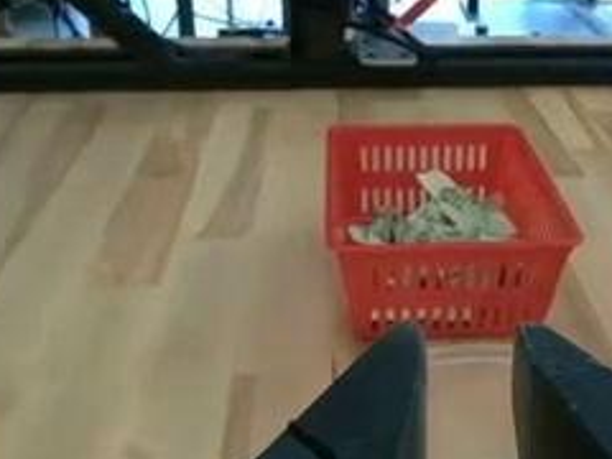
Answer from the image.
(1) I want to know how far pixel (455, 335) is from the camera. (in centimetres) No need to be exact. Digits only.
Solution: 39
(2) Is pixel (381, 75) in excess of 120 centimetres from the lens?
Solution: no
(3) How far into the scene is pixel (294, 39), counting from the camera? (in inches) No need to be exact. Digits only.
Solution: 29
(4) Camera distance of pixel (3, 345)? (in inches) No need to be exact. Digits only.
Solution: 16
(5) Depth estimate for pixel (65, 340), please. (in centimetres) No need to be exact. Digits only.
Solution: 40
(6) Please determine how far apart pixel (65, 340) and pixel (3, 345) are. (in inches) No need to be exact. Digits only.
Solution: 1
